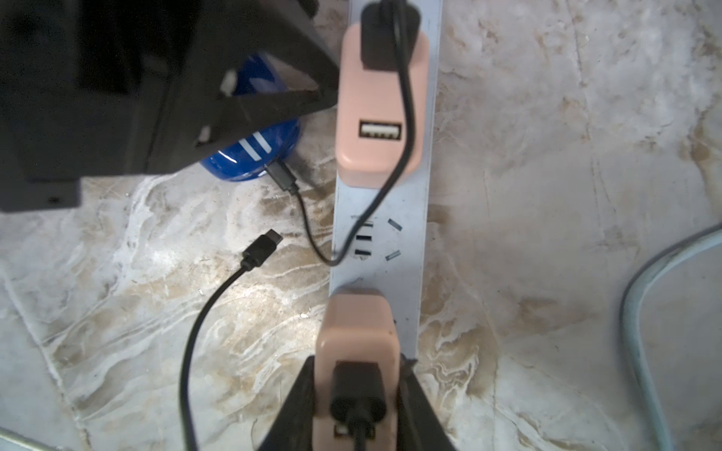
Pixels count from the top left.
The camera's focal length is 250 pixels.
Operator: How far into the scene is the loose connector at pixel (263, 246), counting from the camera?
A. 6.8 centimetres
B. 13.8 centimetres
Robot: B. 13.8 centimetres
Operator: Would you say the blue shaver at pixel (243, 165) or the point at (541, 129) is farther from the camera?
A. the blue shaver at pixel (243, 165)
B. the point at (541, 129)
Robot: B. the point at (541, 129)
Operator: is the white power strip at pixel (390, 234) further away than 20 centimetres from cam
A. No
B. Yes
Robot: A. No
Operator: Let me know the depth of the point at (373, 334).
A. 7.5 centimetres
B. 4.7 centimetres
Robot: A. 7.5 centimetres
Operator: in the picture how much farther away the point at (548, 228) is than the point at (398, 271)
A. 9.5 centimetres
B. 20.8 centimetres
C. 4.3 centimetres
Robot: C. 4.3 centimetres
Operator: Distance of the blue shaver at pixel (243, 165) relative to the white power strip at pixel (390, 234)?
A. 36.4 centimetres
B. 7.4 centimetres
C. 12.6 centimetres
D. 21.4 centimetres
Robot: B. 7.4 centimetres
Operator: Which is closer: the point at (416, 154), the point at (471, 284)?
A. the point at (471, 284)
B. the point at (416, 154)
Robot: B. the point at (416, 154)
